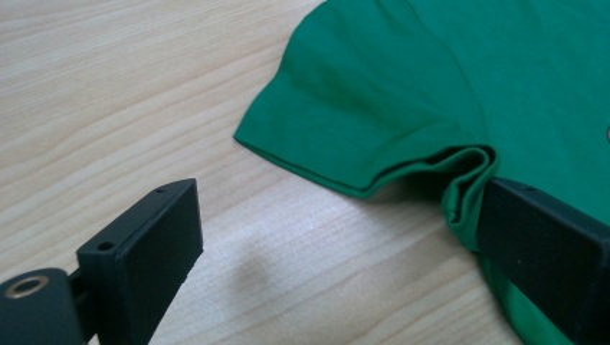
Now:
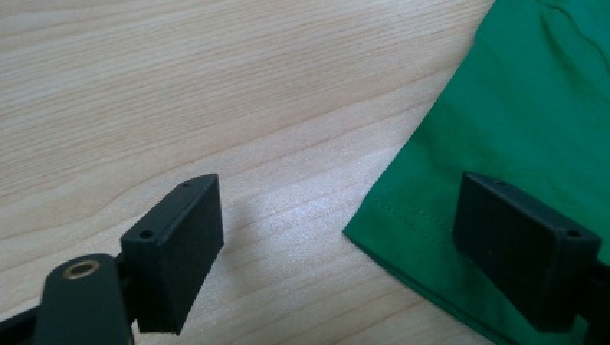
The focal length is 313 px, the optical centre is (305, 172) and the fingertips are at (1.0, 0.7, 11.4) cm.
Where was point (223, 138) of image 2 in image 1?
[148, 90]
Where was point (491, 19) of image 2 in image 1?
out of view
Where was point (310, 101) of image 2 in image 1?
[212, 59]
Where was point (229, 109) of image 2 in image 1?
[152, 71]
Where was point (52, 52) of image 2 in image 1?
[14, 47]
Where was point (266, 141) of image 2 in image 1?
[180, 88]
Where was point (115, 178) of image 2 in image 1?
[64, 126]
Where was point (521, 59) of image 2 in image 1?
[358, 15]
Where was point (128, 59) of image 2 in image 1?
[75, 47]
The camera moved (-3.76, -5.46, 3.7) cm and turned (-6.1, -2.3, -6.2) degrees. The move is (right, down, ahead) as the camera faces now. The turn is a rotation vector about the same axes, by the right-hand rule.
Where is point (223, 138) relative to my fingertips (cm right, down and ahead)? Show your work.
In image 1: (148, 90)
Lens distortion: small
Corrected for the turn = (148, 90) rotated by (6.1, 2.3, 6.2) degrees = (170, 39)
Parallax in y = 39 - 138 = -99 px
Pixels from centre = 39 - 172 = -133 px
Depth = (focal length * move down - pixels from centre * move ahead) / parallax = (313 * (-5.46) - (-133) * 3.7) / (-99) = (-1708.98 - (-492.1)) / (-99) = -1216.88 / (-99) = 12.3 cm
Right of the camera = (x - centre x) * depth / focal length = (223 - 305) * 12.3 / 313 = -3.2 cm
Down from the camera = (y - centre y) * depth / focal length = (138 - 172) * 12.3 / 313 = -1.3 cm
From the fingertips = (right, down, depth) - fingertips = (-3.2, -1.3, 12.3) - (1.0, 0.7, 11.4) = (-4.2, -2.0, 0.9) cm
Would the fingertips close on that exact spot? no
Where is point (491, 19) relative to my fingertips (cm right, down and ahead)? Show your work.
In image 1: out of view, so can't triangulate
Depth: about 12.8 cm
Right of the camera = (x - centre x) * depth / focal length = (491 - 305) * 12.8 / 313 = 7.6 cm
Down from the camera = (y - centre y) * depth / focal length = (19 - 172) * 12.8 / 313 = -6.3 cm
From the fingertips = (right, down, depth) - fingertips = (7.6, -6.3, 12.8) - (1.0, 0.7, 11.4) = (6.6, -7.0, 1.4) cm
Would the fingertips close on that exact spot? no
